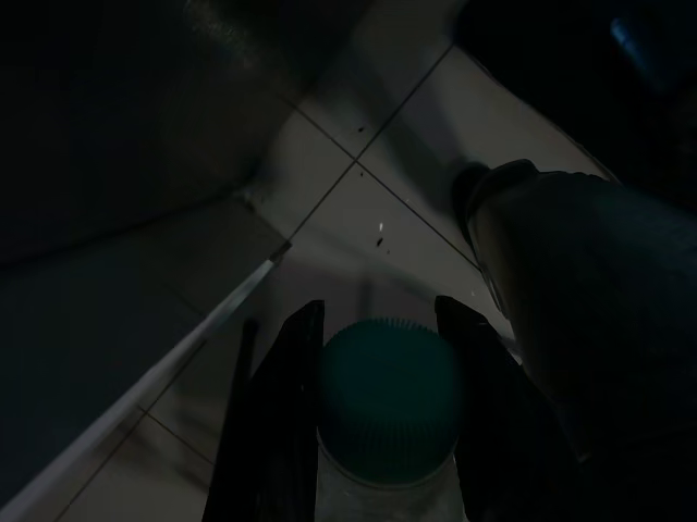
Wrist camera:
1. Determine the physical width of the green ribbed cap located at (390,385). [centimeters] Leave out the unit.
2.5
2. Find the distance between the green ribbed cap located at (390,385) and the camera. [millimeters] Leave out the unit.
77
